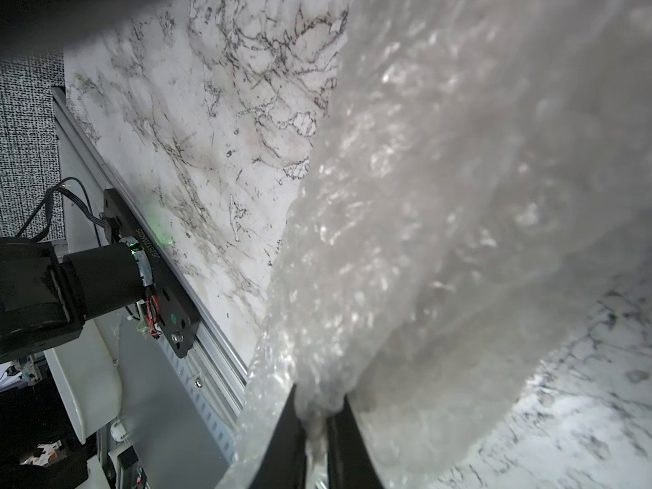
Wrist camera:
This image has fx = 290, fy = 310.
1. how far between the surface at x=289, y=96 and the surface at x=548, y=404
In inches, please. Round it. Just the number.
7
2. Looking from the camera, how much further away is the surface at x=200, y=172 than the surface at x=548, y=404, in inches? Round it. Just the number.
4
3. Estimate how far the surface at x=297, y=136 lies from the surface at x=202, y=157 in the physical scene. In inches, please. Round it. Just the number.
4
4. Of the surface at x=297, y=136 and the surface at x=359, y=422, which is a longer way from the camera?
surface at x=297, y=136
